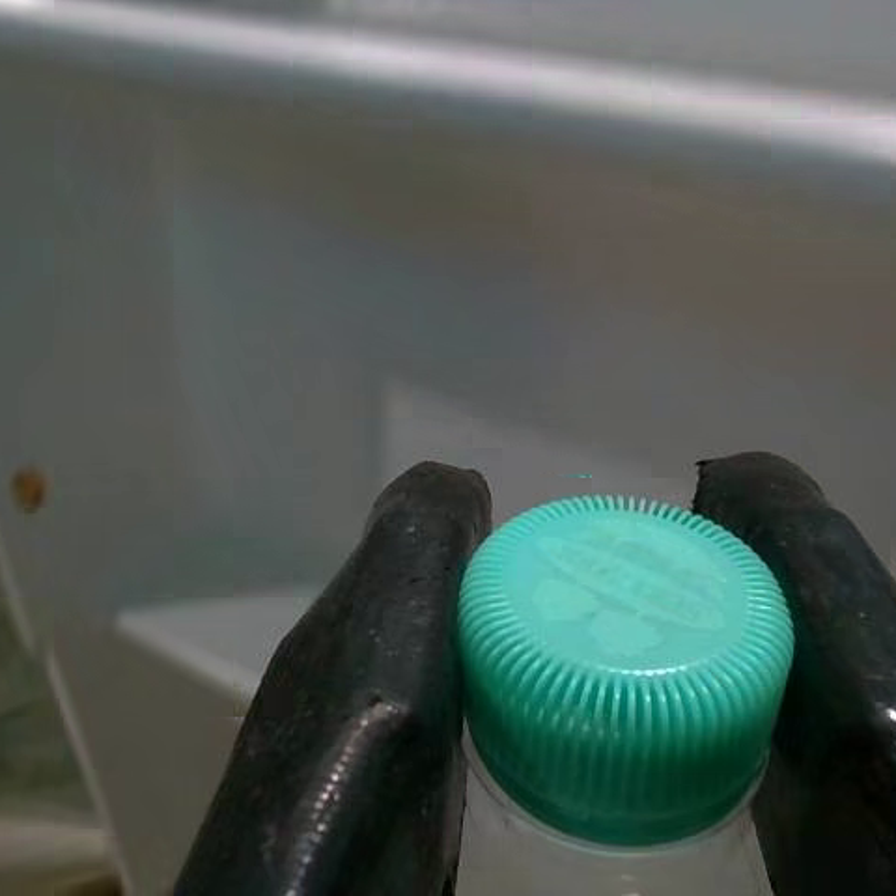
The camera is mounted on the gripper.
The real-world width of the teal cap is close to 2.7 cm.
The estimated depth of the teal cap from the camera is 6.0 cm.
